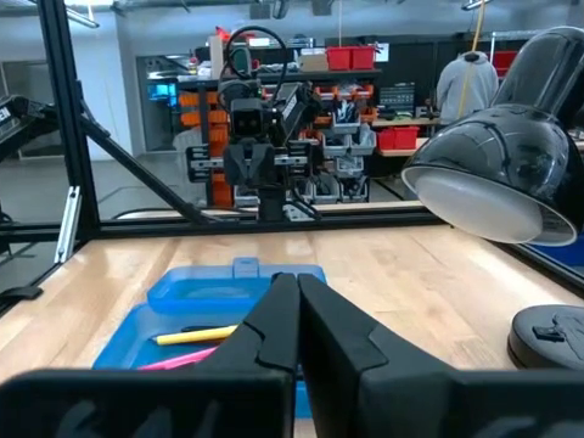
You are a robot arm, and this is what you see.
Q1. How far from the camera would you say the surface at [490, 321] is? (Unit: m) Leave out the unit.
A1. 0.46

Q2. Tell me how far it is between the surface at [313, 17] and the surface at [338, 157]. (Unit: m) Leave out the unit.
A2. 2.38

Q3. Between the surface at [113, 112] and the surface at [111, 26], what's the distance? (Unit: m) Leave out the unit.
A3. 0.89

Q4. Is the surface at [338, 157] located more distant from the camera compared to the surface at [113, 112]? Answer yes or no.
A4. no

Q5. Does the surface at [111, 26] sit beyond the 10 m mark from the camera? Answer yes or no.
A5. no

Q6. Quick one: depth of the surface at [136, 112]? (Unit: m) Leave out the unit.
A6. 4.28

Q7. please estimate depth for the surface at [37, 82]
(Unit: m) Leave out the unit.
A7. 3.95

